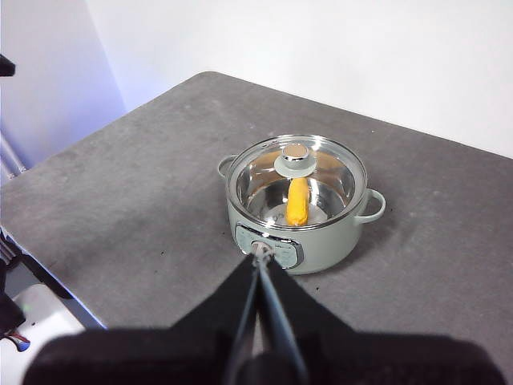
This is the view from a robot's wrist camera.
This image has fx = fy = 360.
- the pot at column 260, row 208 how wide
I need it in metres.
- 0.243 metres.
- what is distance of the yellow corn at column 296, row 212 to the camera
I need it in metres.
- 0.617 metres.
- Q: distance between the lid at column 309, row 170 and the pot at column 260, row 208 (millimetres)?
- 160 millimetres.
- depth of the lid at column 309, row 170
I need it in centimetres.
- 58.1 centimetres.
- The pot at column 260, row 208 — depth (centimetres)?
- 70.4 centimetres.
